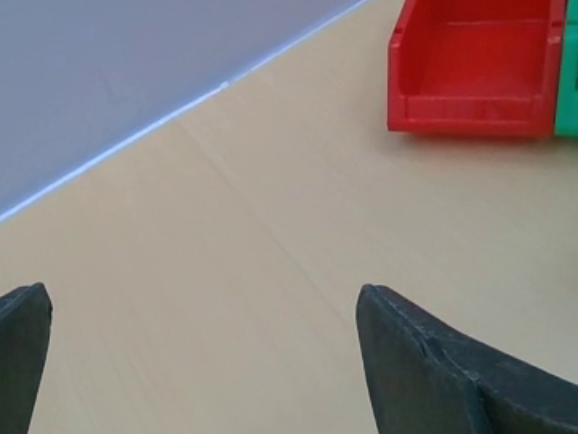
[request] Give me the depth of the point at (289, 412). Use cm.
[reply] 40.6
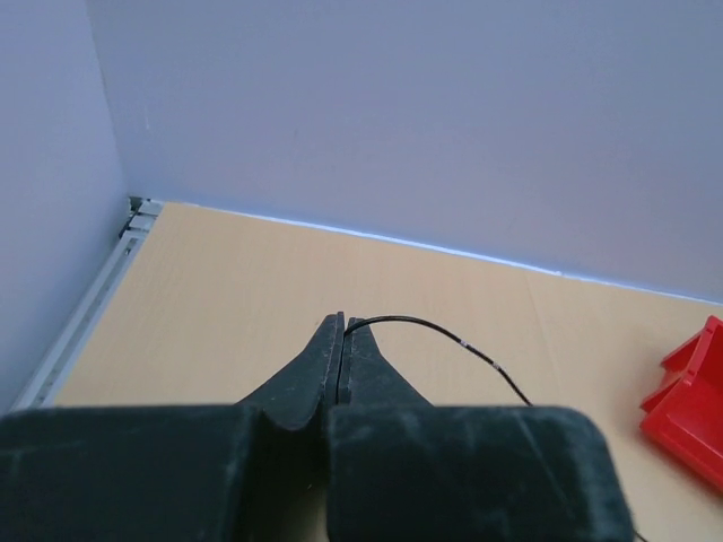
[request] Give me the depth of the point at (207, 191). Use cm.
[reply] 57.7
